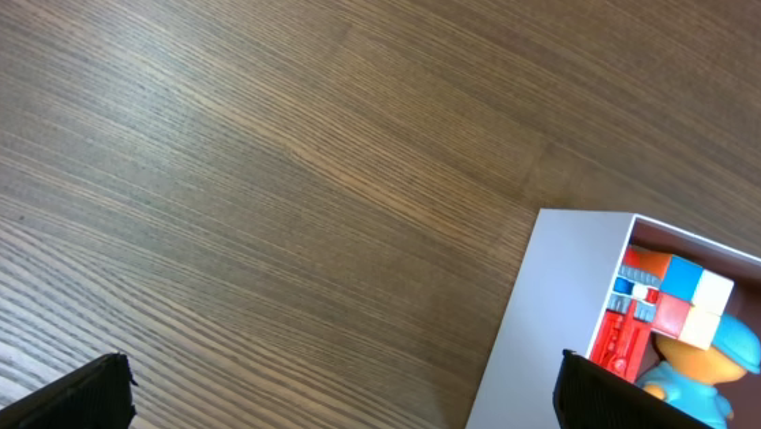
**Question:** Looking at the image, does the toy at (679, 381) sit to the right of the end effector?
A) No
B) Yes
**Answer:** B

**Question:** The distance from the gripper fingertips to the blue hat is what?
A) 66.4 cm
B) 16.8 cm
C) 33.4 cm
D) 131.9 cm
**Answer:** C

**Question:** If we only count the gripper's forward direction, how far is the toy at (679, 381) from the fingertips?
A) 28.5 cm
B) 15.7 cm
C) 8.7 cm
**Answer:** B

